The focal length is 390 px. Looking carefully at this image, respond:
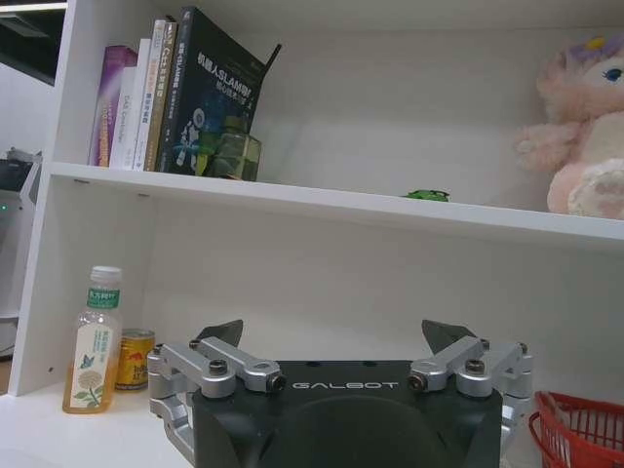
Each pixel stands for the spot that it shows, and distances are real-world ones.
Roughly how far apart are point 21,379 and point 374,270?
1.828ft

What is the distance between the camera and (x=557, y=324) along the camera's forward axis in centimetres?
57.5

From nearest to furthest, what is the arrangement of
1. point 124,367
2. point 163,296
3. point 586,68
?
1. point 586,68
2. point 124,367
3. point 163,296

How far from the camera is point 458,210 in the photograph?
39.5 centimetres

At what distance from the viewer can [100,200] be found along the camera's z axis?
0.645 meters

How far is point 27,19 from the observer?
5.223 m

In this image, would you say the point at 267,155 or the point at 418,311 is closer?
the point at 418,311

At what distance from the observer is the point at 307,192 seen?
442 mm

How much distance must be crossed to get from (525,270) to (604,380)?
0.188 m

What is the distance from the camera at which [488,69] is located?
0.616 metres

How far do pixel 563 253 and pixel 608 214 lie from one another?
22.1cm

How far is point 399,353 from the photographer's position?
2.082 feet

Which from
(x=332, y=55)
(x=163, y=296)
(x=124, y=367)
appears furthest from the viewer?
(x=163, y=296)

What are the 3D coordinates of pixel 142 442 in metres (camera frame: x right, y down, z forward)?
(-0.215, 0.261, 0.489)

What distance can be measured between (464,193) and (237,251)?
0.412m

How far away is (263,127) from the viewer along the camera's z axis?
28.50 inches

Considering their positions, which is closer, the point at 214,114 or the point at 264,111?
the point at 214,114

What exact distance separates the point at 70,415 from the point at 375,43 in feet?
2.453

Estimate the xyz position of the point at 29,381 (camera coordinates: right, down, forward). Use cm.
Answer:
(-41.8, 21.3, 57.0)

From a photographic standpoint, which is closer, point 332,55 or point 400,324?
point 400,324

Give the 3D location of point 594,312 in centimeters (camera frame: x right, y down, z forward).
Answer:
(41.8, 11.0, 56.3)

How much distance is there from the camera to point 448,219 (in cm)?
40.0

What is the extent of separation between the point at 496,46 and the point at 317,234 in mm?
423
